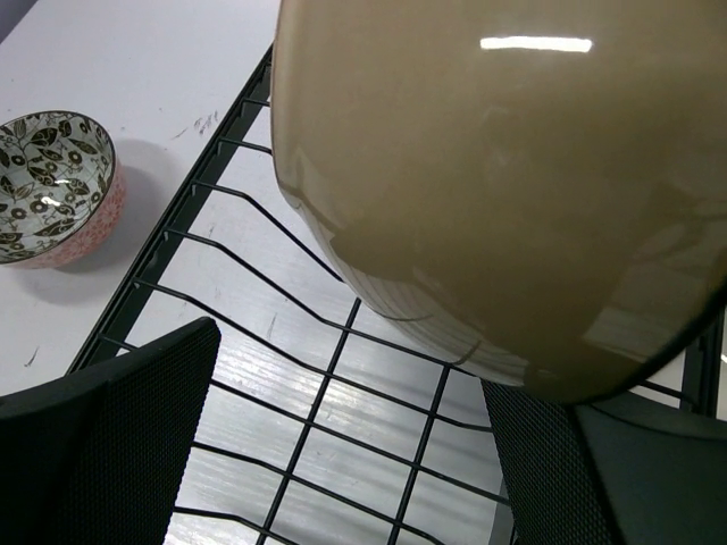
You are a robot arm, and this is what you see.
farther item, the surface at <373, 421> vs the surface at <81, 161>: The surface at <81, 161>.
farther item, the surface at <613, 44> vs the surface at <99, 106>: The surface at <99, 106>.
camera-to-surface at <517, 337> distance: 6 centimetres.
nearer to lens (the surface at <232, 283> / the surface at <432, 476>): The surface at <432, 476>.
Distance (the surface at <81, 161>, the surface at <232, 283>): 15 centimetres.
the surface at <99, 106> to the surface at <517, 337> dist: 44 centimetres.
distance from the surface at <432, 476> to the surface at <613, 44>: 25 centimetres.
